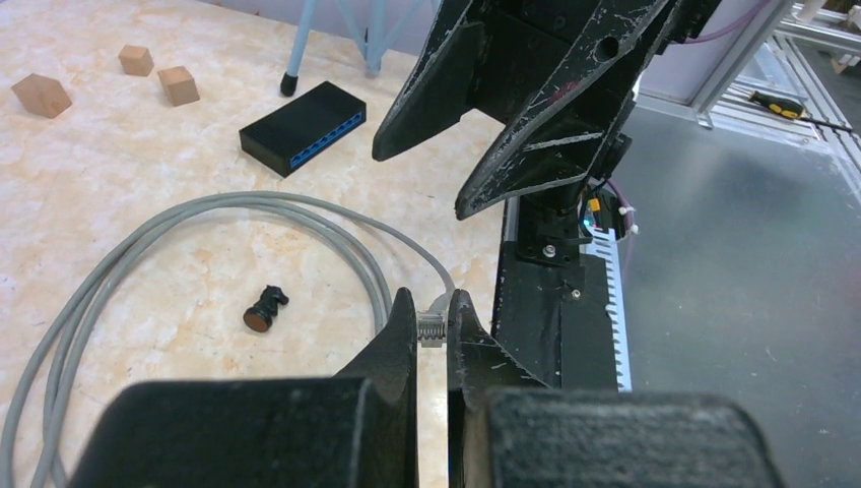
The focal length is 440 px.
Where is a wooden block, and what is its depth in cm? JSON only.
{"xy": [40, 92], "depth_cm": 45.9}
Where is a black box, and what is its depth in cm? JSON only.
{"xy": [303, 127], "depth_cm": 49.7}
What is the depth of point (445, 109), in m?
0.207
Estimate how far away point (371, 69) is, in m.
0.609
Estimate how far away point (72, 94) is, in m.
0.503
